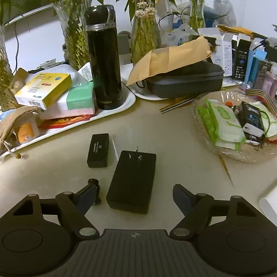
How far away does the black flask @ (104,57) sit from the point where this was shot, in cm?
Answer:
28.3 cm.
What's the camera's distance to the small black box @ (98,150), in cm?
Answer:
26.5 cm.
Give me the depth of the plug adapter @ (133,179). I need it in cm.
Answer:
21.0 cm.
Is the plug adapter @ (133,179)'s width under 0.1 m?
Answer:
Yes.
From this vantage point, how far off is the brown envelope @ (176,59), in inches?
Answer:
11.7 in.
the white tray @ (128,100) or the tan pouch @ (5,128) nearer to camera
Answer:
The tan pouch.
